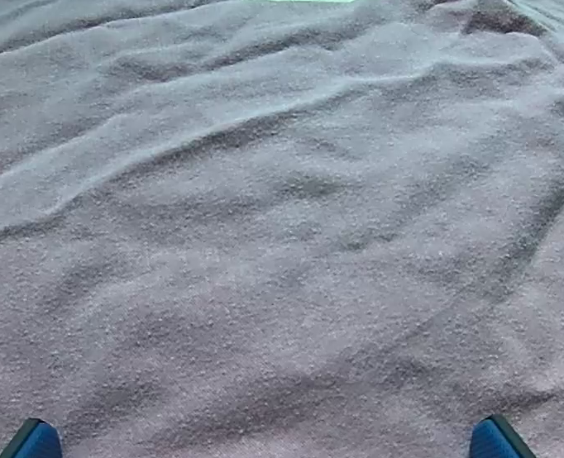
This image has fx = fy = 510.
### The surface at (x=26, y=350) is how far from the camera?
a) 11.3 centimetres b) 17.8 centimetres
a

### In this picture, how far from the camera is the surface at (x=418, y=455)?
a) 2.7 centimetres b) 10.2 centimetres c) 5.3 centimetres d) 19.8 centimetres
b

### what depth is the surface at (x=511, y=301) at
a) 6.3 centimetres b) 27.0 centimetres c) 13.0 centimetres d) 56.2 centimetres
c

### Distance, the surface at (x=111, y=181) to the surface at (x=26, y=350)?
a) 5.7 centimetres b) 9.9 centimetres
a

